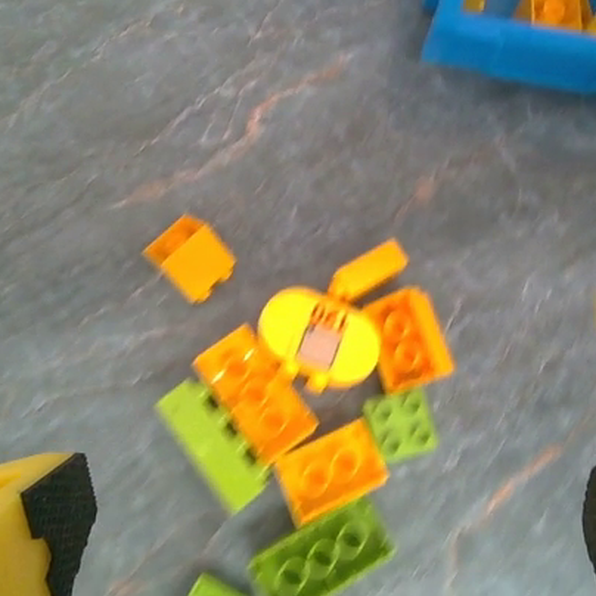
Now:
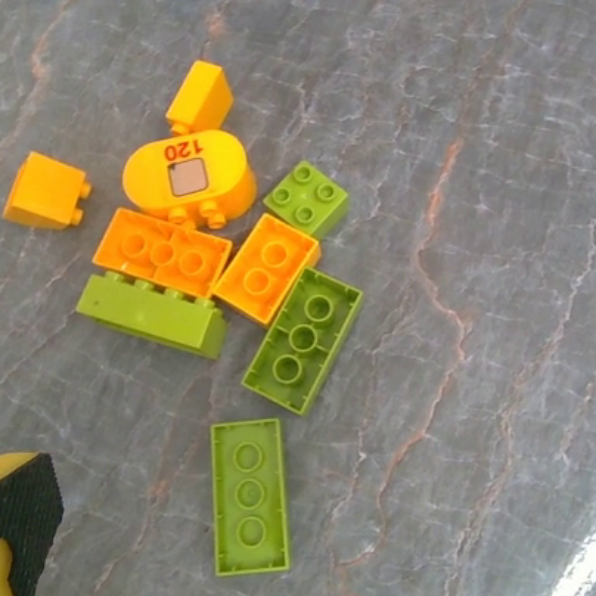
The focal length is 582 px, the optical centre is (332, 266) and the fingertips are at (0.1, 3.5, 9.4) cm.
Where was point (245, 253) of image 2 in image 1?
[322, 445]
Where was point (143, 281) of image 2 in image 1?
[224, 408]
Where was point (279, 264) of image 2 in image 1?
[342, 475]
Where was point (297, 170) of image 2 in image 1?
[410, 398]
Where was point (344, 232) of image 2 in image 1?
[412, 467]
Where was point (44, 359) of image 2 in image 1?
[99, 402]
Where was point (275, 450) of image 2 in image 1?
out of view
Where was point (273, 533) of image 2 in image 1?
out of view
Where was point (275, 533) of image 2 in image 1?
out of view
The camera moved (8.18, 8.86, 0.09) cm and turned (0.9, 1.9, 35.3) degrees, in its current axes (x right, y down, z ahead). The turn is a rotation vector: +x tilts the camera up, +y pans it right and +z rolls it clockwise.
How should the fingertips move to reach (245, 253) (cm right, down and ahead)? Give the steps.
Match in image 1: (322, 445)
Lens distortion: small
With the camera's turn undone = (322, 445) rotated by (-0.9, -1.9, -35.3) degrees = (412, 433)
Shift in y = 433 − 253 = 180 px
Pixels from centre = 433 − 266 = 167 px
Depth = (focal length × move down − pixels from centre × move ahead) ÷ shift = (582 × 8.86 − 167 × 0.09) ÷ 180 = (5156.52 − 15.03) ÷ 180 = 5141.49 ÷ 180 = 28.6 cm
Right of the camera = (x − centre x) × depth ÷ focal length = (245 − 332) × 28.6 ÷ 582 = -4.3 cm
Down from the camera = (y − centre y) × depth ÷ focal length = (253 − 266) × 28.6 ÷ 582 = -0.6 cm
From the fingertips = (right, down, depth) − fingertips = (-4.3, -0.6, 28.6) − (0.1, 3.5, 9.4) = (-4.4, -4.1, 19.2) cm
If I closed now, would that point be between the fingertips? no
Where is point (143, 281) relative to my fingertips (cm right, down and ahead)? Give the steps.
Match in image 1: (224, 408)
Lens distortion: small
With the camera's turn undone = (224, 408) rotated by (-0.9, -1.9, -35.3) degrees = (310, 460)
Shift in y = 460 − 281 = 179 px
Pixels from centre = 460 − 266 = 194 px
Depth = (focal length × move down − pixels from centre × move ahead) ÷ shift = (582 × 8.86 − 194 × 0.09) ÷ 179 = (5156.52 − 17.46) ÷ 179 = 5139.06 ÷ 179 = 28.7 cm
Right of the camera = (x − centre x) × depth ÷ focal length = (143 − 332) × 28.7 ÷ 582 = -9.3 cm
Down from the camera = (y − centre y) × depth ÷ focal length = (281 − 266) × 28.7 ÷ 582 = 0.7 cm
From the fingertips = (right, down, depth) − fingertips = (-9.3, 0.7, 28.7) − (0.1, 3.5, 9.4) = (-9.4, -2.8, 19.3) cm
If I closed now, would that point be between the fingertips? no
